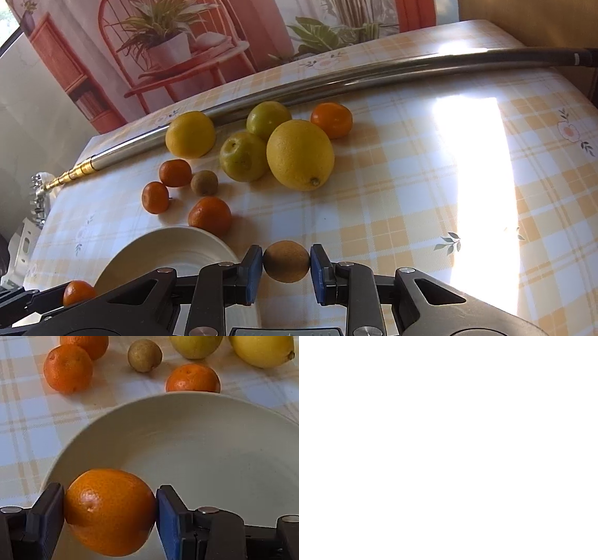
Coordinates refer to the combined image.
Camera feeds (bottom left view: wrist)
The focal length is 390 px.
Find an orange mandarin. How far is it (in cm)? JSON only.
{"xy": [104, 501], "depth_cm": 13.5}
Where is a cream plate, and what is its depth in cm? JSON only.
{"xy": [224, 444], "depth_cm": 25.5}
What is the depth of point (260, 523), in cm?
21.3
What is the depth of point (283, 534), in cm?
8.6
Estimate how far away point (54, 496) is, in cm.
13.1
